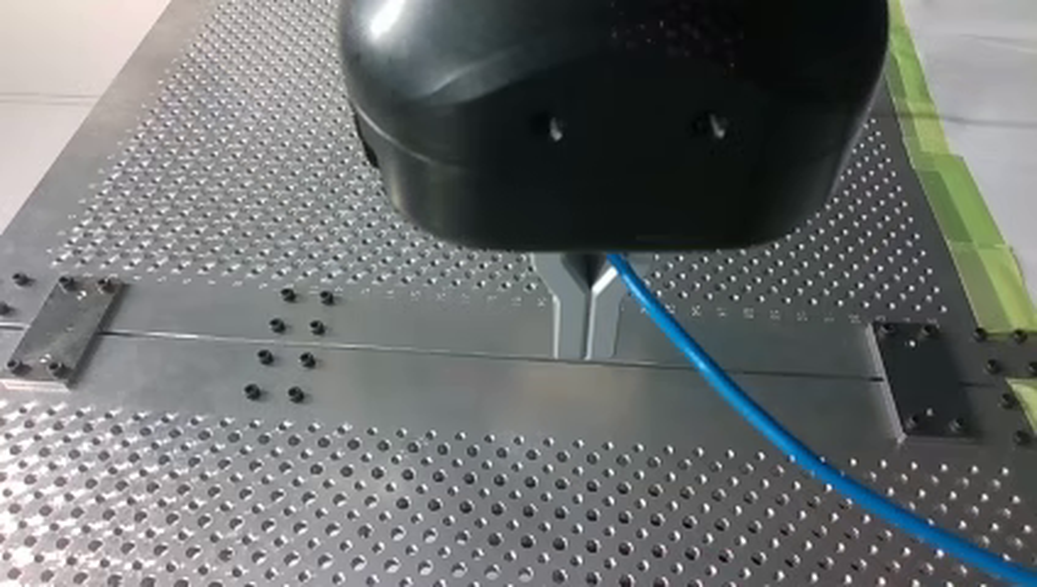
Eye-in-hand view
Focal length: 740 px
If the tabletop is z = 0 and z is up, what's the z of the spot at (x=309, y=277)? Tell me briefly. The spot at (x=309, y=277) is 0 mm above the tabletop.
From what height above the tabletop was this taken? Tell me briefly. The camera is 437 mm above the tabletop.
